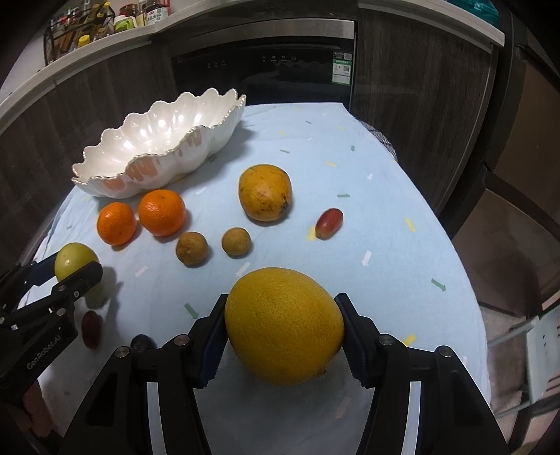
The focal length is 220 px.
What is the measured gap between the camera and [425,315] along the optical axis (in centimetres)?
12.4

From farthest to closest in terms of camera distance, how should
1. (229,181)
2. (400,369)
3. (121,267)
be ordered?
(229,181), (121,267), (400,369)

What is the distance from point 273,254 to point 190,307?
0.246 feet

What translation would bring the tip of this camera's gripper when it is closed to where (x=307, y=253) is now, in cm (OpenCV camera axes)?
(1.8, -2.7, 3.6)

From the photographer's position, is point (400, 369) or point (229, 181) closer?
point (400, 369)

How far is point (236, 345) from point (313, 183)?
18.2 centimetres

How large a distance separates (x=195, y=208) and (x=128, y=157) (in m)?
0.23

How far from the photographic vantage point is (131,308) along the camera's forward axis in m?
0.14

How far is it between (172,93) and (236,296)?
0.82m

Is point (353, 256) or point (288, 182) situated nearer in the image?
point (353, 256)

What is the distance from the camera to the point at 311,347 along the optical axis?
0.235 feet

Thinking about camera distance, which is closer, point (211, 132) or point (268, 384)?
point (268, 384)

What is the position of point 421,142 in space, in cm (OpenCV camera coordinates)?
(34.1, -24.2, 41.0)

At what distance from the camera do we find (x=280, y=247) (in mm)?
171

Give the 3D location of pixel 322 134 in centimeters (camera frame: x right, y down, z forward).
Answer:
(6.0, -16.2, 29.6)

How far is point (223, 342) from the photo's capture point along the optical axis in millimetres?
90

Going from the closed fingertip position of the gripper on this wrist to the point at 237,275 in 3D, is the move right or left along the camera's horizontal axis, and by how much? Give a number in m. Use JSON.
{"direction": "left", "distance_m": 0.035}

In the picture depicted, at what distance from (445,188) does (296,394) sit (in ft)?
2.01

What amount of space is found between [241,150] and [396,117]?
1.264 ft

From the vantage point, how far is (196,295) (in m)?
0.15

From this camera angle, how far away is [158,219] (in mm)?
162

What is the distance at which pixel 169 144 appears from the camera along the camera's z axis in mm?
308

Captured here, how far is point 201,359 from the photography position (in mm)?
64

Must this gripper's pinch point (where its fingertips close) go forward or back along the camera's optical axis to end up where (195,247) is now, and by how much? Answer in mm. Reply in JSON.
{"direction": "forward", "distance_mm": 23}

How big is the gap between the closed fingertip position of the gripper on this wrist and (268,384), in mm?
54

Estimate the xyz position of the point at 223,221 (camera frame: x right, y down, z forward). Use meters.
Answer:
(-0.055, -0.018, 0.193)

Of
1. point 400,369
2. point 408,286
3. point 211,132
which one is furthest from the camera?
point 211,132
